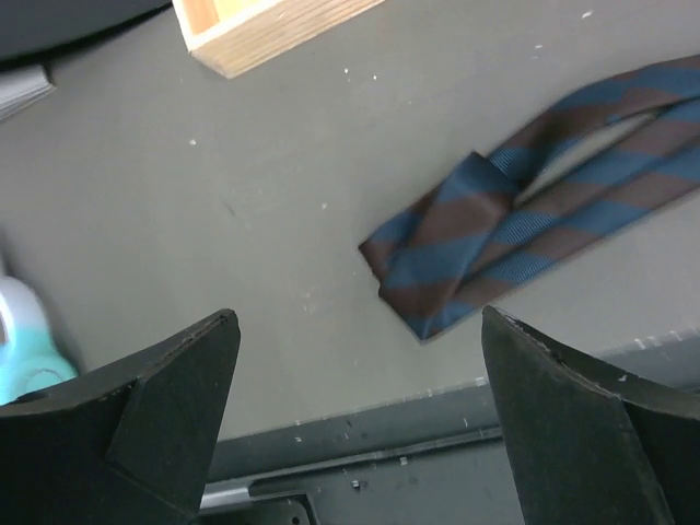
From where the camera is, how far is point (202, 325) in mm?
125

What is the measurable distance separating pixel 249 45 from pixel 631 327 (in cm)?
29.5

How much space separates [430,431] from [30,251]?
0.378m

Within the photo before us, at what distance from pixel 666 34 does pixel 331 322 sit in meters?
0.262

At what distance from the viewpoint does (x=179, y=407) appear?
10.2cm

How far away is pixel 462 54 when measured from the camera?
10.51 inches

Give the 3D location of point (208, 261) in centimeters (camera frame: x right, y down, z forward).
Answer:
(-11.3, -0.1, 32.7)

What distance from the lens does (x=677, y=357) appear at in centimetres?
24.2

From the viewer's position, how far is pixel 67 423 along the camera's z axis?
64mm

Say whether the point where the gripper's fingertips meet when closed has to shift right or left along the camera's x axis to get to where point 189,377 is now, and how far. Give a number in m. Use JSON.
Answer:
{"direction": "left", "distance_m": 0.043}

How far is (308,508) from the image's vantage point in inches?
12.16

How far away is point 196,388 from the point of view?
0.112m

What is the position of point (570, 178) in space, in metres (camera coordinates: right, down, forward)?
(0.127, -0.050, 0.251)

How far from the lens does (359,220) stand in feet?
0.956

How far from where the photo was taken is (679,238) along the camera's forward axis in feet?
0.780

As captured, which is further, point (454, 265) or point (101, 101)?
point (101, 101)

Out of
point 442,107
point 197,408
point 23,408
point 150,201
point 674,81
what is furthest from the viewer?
point 150,201

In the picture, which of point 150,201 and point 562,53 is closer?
point 562,53

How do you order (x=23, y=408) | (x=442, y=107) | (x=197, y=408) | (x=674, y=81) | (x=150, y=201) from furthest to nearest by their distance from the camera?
(x=150, y=201), (x=442, y=107), (x=674, y=81), (x=197, y=408), (x=23, y=408)

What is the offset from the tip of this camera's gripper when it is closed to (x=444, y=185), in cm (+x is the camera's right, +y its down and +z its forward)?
(4.4, -5.9, 6.9)

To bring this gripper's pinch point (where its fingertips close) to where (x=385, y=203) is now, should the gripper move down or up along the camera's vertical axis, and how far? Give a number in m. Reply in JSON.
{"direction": "up", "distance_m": 0.059}

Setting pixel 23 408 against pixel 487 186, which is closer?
pixel 23 408

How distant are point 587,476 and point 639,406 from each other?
0.070 feet

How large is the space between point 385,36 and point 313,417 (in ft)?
0.878

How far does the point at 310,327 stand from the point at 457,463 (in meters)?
0.134

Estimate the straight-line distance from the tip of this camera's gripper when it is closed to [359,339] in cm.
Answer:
15.0

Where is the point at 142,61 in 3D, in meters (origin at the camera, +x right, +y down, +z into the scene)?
(-0.170, -0.161, 0.337)
